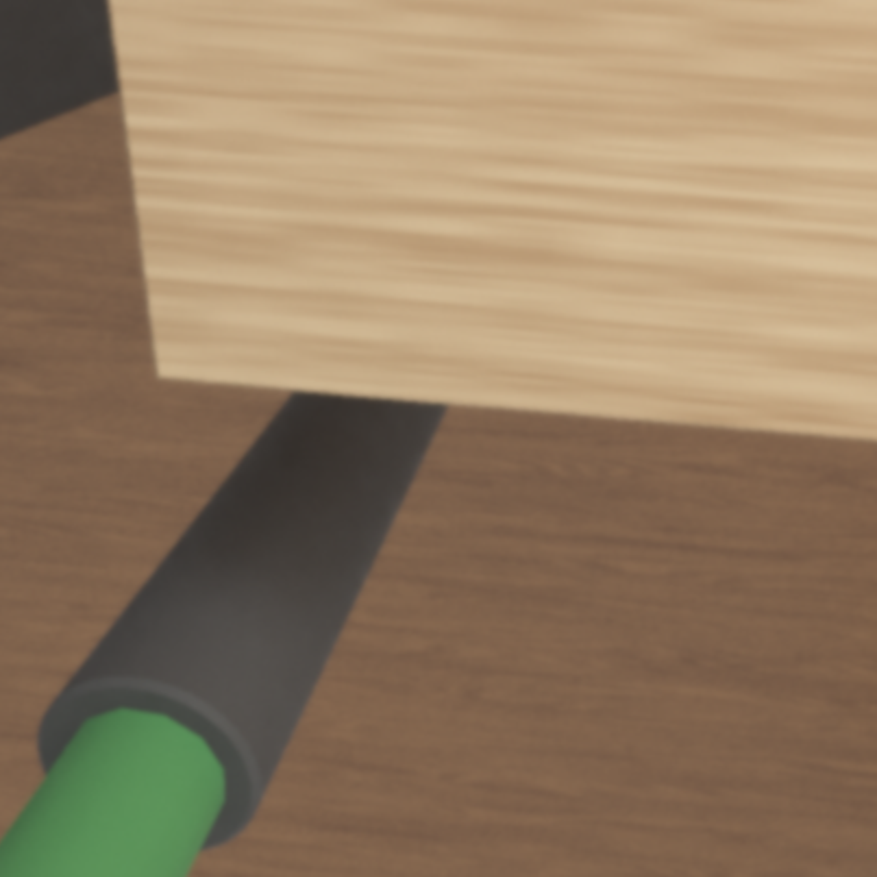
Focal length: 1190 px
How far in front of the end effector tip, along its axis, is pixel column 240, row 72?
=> Approximately 30.6 centimetres.
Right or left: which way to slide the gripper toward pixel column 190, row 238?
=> Left.
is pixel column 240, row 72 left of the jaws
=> Yes.
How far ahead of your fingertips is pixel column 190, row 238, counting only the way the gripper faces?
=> Approximately 31.2 centimetres.
